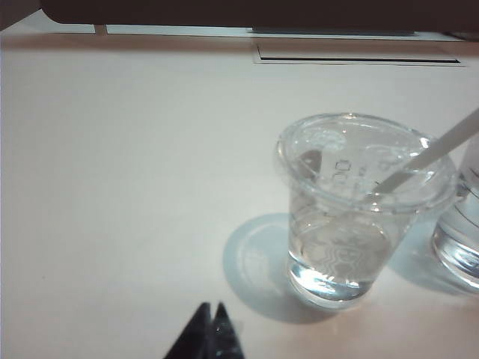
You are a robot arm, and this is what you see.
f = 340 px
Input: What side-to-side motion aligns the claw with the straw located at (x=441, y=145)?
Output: My estimate is 105 mm right.
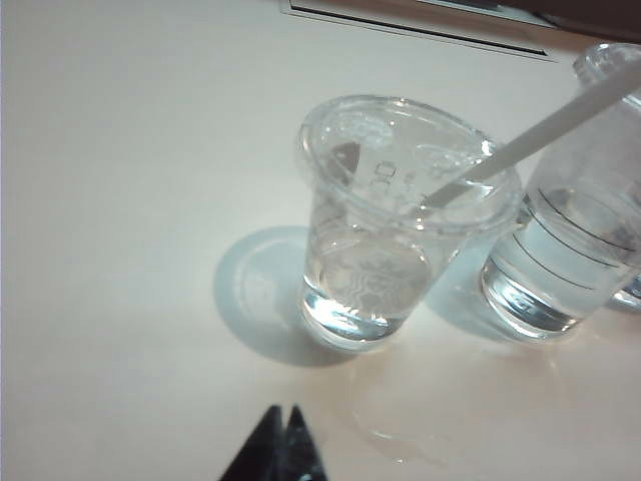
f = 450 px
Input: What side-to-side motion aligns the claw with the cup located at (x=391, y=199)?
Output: My estimate is 36 mm right.
